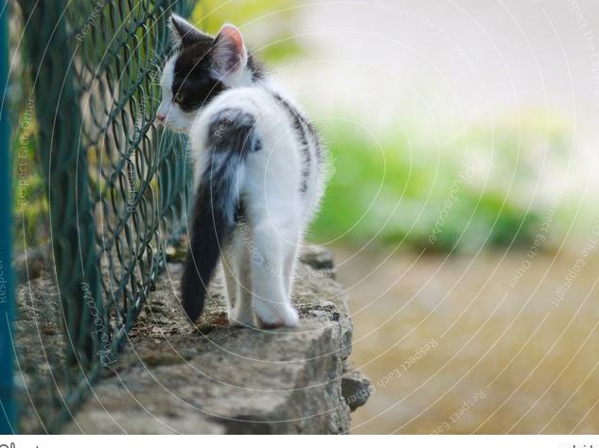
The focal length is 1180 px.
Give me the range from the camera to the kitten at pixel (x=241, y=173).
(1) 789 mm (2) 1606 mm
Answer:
1
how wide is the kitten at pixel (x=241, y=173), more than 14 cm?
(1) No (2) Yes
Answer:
1
